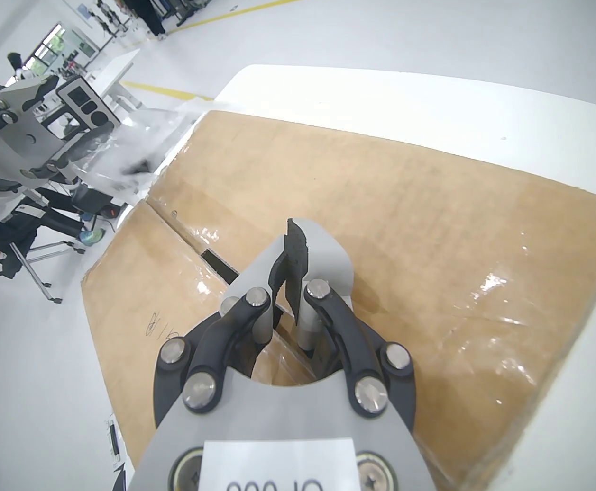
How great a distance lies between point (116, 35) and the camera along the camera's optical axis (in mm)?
3894

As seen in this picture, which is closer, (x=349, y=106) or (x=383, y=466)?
(x=383, y=466)

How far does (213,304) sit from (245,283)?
7.5 cm

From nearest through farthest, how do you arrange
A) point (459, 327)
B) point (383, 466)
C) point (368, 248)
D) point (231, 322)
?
point (383, 466) < point (231, 322) < point (459, 327) < point (368, 248)

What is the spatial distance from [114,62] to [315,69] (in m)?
2.066

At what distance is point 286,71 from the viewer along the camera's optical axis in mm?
493

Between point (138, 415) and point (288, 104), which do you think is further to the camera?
point (288, 104)

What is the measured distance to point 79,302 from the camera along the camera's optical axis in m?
1.596

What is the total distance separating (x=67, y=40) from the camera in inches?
139.94

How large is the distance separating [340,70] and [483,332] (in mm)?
491

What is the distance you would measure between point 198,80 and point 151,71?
5.200 ft

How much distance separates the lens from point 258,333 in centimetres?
8.3

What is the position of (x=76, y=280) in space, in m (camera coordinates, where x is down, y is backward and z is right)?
(0.293, -1.725, -1.826)

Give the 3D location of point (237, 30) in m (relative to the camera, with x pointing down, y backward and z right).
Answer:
(-2.298, -2.166, -0.649)

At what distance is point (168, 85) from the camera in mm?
2335

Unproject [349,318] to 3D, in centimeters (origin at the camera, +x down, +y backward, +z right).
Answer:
(2.4, -7.6, 1.7)

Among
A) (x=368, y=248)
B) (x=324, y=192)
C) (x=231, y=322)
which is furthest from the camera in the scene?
(x=324, y=192)

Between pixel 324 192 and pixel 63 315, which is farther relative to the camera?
pixel 63 315

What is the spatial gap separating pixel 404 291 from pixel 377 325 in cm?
2.1

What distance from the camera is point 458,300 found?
98 millimetres

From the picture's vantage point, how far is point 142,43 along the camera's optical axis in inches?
146.48

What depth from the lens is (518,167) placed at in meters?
0.226

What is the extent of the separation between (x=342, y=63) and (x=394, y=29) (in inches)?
15.24
